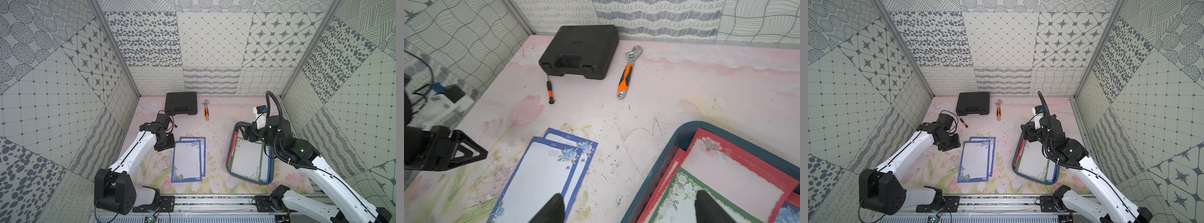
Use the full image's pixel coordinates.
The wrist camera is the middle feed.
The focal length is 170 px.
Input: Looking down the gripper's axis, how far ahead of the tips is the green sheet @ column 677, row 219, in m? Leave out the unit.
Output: 0.135
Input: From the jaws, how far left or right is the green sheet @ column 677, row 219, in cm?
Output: right by 9.0
